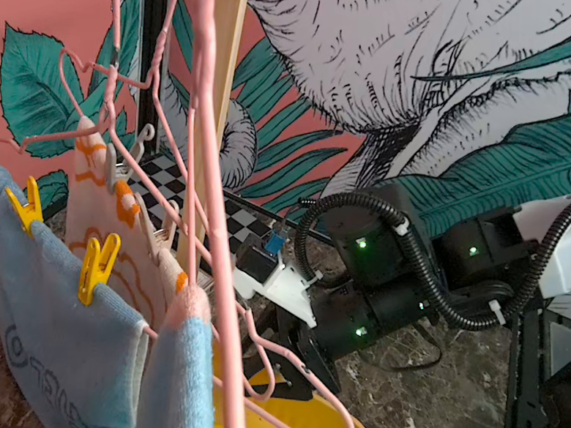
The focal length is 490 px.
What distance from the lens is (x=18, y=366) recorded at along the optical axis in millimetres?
500

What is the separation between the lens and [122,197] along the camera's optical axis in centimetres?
43.4

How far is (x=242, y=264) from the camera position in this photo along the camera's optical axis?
16.87 inches

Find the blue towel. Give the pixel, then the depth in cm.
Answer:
[63, 330], 40.2 cm

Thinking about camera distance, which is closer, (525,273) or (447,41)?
(525,273)

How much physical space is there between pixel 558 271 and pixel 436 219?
471 mm

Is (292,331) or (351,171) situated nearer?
(292,331)

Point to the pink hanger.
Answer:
[206, 132]

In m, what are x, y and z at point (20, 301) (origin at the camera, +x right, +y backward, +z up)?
(-0.257, -0.444, -0.079)

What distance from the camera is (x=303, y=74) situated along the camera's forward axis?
85.1 cm

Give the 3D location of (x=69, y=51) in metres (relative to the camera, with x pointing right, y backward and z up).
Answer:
(-0.332, -0.734, 0.230)

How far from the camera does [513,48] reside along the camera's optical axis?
0.72m

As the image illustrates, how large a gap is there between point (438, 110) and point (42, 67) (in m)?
0.59

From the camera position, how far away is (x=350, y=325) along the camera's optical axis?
43.9 centimetres

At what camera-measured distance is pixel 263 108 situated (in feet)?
2.97

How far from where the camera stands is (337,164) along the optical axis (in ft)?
2.93

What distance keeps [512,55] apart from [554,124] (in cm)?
10.9

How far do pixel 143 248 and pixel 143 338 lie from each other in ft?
0.28

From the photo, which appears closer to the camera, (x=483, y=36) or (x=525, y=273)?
(x=525, y=273)
